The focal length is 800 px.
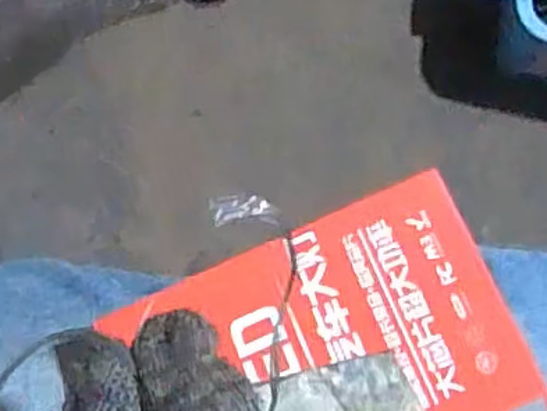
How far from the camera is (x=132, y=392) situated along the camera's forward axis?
0.576ft

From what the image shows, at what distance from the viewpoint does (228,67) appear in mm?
820

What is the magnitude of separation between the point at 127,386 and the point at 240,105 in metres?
0.668

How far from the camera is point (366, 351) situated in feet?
0.993

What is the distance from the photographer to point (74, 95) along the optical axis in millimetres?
817

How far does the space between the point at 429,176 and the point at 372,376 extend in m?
0.078

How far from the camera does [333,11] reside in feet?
2.601

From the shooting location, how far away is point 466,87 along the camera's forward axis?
791mm

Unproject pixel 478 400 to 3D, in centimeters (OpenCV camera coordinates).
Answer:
(7.3, 6.9, 29.1)

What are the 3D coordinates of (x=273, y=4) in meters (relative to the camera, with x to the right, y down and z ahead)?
(0.000, -0.203, 0.796)

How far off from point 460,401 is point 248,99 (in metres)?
0.571

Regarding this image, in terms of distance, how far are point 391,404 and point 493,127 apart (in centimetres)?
54.3

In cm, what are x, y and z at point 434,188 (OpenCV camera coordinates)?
(6.2, -0.7, 30.9)

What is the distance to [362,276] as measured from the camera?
1.012 ft

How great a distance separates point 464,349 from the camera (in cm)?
29.6

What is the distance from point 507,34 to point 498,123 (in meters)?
0.088

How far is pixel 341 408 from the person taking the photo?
300mm
